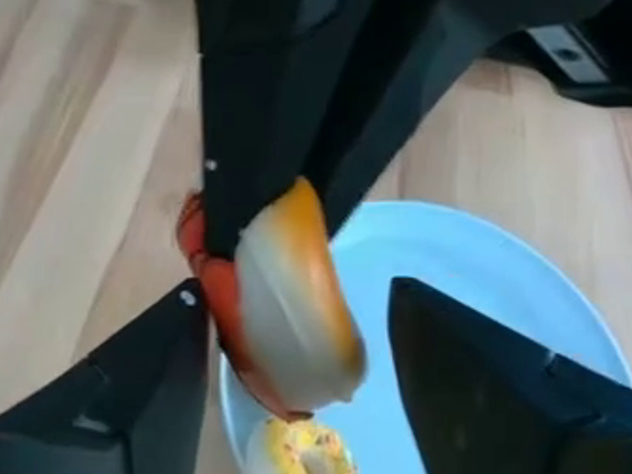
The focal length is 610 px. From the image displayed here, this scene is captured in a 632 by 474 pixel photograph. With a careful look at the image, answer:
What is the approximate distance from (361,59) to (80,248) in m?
0.228

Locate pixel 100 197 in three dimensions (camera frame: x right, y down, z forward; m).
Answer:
(-0.112, -0.020, 0.308)

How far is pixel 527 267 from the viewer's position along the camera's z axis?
32.9 cm

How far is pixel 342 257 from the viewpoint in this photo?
12.44 inches

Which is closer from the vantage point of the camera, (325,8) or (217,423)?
(325,8)

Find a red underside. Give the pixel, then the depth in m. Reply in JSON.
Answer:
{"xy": [219, 323], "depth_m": 0.099}

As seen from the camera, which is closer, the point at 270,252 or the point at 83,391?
the point at 83,391

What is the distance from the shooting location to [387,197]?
0.350m

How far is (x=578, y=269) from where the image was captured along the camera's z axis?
351mm

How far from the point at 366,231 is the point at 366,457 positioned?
11.2 cm

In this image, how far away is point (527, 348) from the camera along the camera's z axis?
0.264 feet

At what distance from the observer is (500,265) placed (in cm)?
32.9

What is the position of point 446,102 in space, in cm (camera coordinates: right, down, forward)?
(8.3, -8.8, 40.7)

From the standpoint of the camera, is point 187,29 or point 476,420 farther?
point 187,29

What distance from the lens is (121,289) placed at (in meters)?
0.283

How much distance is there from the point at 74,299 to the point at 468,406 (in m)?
0.235

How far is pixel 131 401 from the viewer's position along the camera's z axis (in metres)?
0.063

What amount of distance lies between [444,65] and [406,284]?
3.9cm
